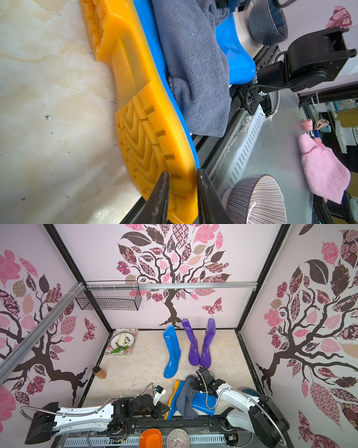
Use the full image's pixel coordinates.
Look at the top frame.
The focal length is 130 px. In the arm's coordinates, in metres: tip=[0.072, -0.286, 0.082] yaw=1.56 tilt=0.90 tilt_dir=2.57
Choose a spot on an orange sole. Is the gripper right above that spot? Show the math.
Orange sole: at (139, 97)
Spot straight below the gripper: (180, 178)
Offset right in the image ≈ -0.034 m
Offset up in the image ≈ 0.056 m
Image right, in the arm's axes = (cos(yaw), sin(yaw)) = (cos(1.56), sin(1.56)) = (0.011, 1.000)
Image up, in the arm's axes = (-sin(yaw), cos(yaw)) = (-1.000, 0.011)
Move = offset right × image right + offset up × image up = -0.034 × (0.011, 1.000) + 0.056 × (-1.000, 0.011) = (-0.056, -0.033) m
Goal = tip + move = (0.072, -0.286) + (-0.056, -0.033) = (0.016, -0.319) m
Distance to move = √((-0.056)² + (-0.033)²) = 0.065 m
Lined up (within 0.02 m)? 0.065 ≥ 0.02, so no
